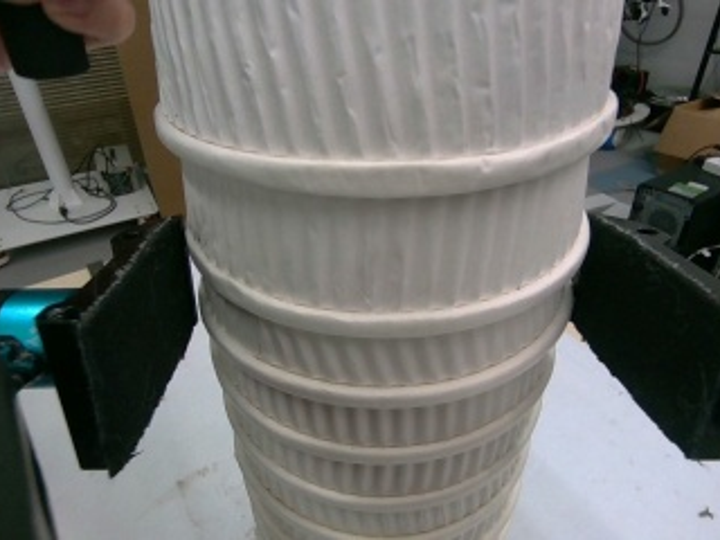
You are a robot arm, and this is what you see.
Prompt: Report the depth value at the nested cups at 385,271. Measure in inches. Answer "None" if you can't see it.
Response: 2.6 inches or so.

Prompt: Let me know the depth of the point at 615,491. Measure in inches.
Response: The camera is 13.5 inches from the point at 615,491.

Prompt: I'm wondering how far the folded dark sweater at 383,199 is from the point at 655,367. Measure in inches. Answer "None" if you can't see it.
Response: None

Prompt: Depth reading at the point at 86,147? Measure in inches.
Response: 94.6 inches or so.

